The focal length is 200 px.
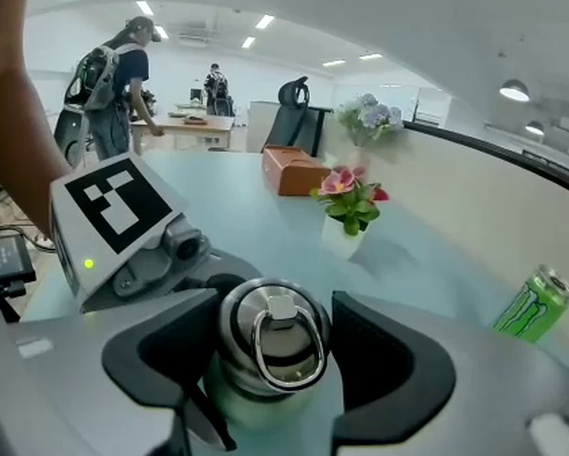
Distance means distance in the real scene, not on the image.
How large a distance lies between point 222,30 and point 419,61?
4336 millimetres

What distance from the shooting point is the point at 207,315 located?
9.8 centimetres

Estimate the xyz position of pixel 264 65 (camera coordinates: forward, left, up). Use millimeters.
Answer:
(4006, 487, 3981)

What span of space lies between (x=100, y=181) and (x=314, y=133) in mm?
1060

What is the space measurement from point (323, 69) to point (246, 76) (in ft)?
6.41

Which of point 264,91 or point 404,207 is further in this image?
point 264,91

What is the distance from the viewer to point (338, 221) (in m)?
0.32

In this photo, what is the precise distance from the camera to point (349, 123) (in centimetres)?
64.3

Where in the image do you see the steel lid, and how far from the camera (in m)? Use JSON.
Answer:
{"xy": [270, 341], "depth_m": 0.095}

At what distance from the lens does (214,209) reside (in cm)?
40.8

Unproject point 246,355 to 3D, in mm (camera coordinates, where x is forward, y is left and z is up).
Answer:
(94, 18, -63)

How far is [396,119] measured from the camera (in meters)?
0.51

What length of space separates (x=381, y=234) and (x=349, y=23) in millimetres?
3197

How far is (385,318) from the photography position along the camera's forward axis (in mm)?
79

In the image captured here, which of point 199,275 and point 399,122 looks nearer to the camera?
point 199,275

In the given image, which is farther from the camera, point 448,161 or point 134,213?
point 448,161

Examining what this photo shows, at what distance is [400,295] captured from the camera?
294 millimetres

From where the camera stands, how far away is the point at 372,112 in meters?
0.55
